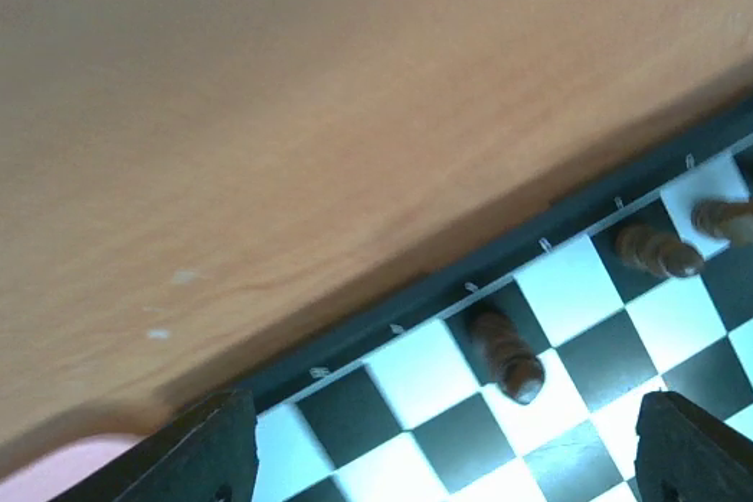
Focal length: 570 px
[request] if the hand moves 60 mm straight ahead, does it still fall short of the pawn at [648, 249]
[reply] Yes.
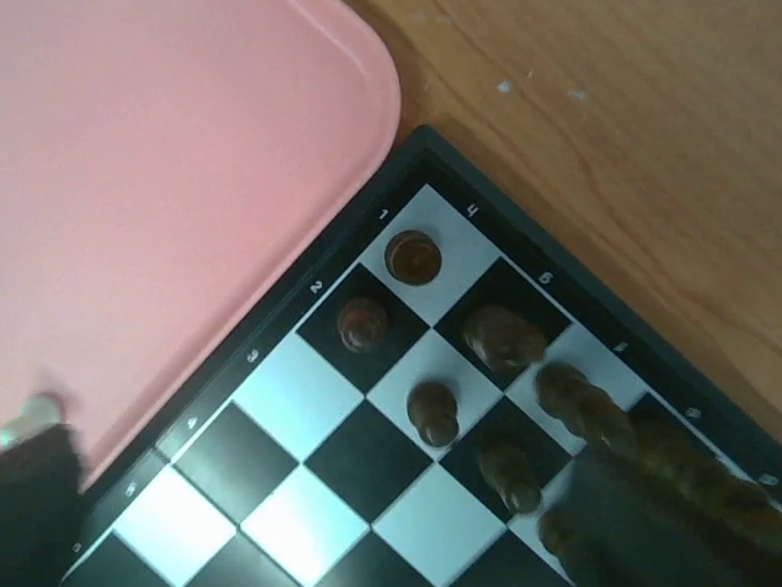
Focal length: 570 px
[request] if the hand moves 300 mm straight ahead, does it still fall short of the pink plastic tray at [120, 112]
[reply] No.
